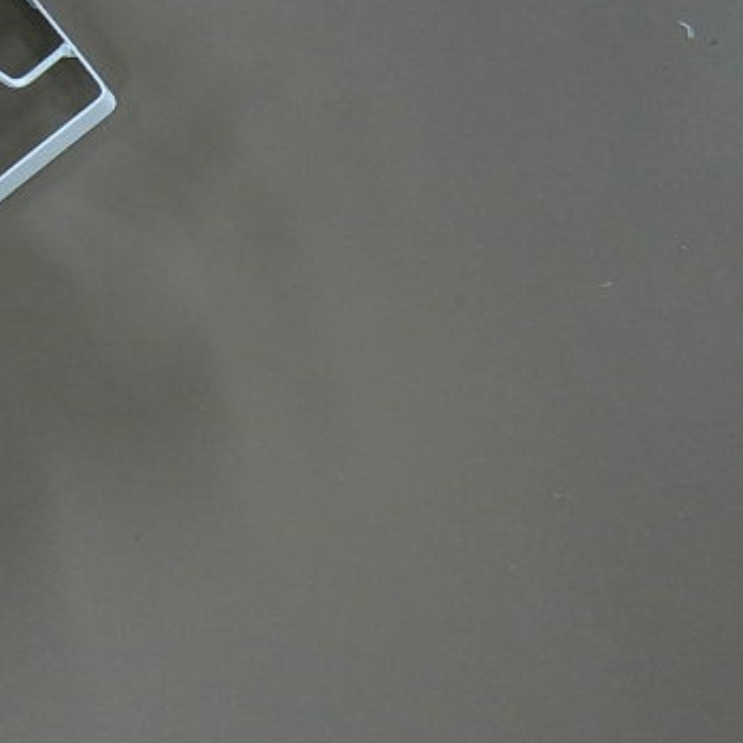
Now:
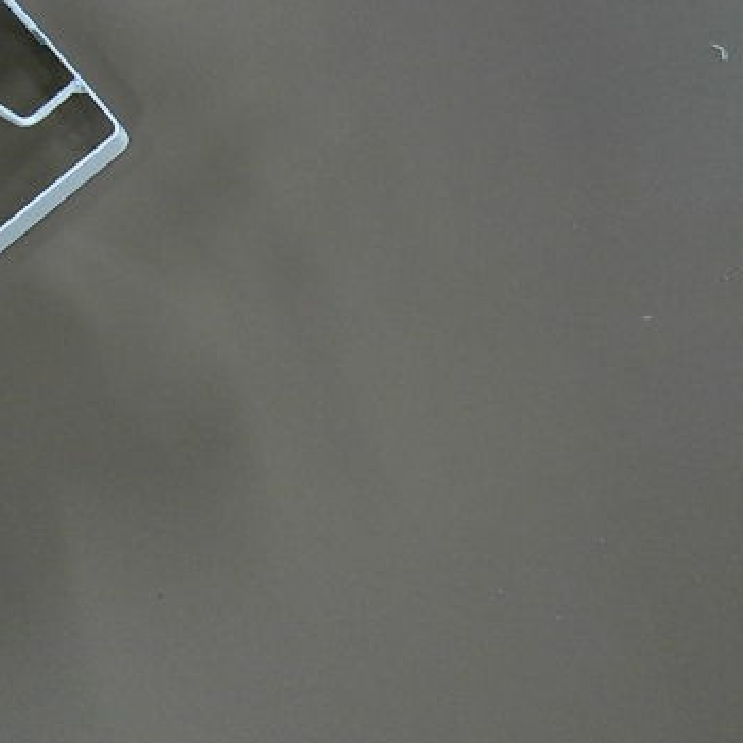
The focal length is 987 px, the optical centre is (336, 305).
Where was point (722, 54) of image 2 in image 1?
[688, 31]
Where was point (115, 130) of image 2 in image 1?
[102, 93]
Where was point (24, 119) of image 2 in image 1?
[15, 81]
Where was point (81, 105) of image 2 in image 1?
[70, 68]
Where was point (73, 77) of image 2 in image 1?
[63, 41]
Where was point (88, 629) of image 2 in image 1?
[67, 568]
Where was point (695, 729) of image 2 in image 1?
[639, 674]
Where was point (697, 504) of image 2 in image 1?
[648, 462]
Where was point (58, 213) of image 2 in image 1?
[47, 172]
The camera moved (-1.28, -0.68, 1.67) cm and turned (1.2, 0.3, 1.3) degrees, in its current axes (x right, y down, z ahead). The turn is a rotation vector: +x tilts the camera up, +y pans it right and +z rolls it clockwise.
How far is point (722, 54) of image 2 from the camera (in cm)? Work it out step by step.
Same point in image 1: (688, 31)
Lens distortion: small
With the camera's turn undone = (688, 31) rotated by (-1.2, -0.3, -1.3) degrees = (674, 46)
Parallax in x = 674 - 722 = -48 px
Pixels from centre = 674 - 336 = 338 px
Depth = (focal length · move right - pixels from centre · move ahead) / parallax = (987 · (-1.28) - 338 · 1.67) / (-48) = (-1263.36 - 564.46) / (-48) = -1827.82 / (-48) = 38.1 cm
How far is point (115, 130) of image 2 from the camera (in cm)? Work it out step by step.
Same point in image 1: (102, 93)
Lens distortion: small
With the camera's turn undone = (102, 93) rotated by (-1.2, -0.3, -1.3) degrees = (93, 120)
Parallax in x = 93 - 115 = -22 px
Pixels from centre = 93 - 336 = -243 px
Depth = (focal length · move right - pixels from centre · move ahead) / parallax = (987 · (-1.28) - (-243) · 1.67) / (-22) = (-1263.36 - (-405.81)) / (-22) = -857.55 / (-22) = 39.0 cm
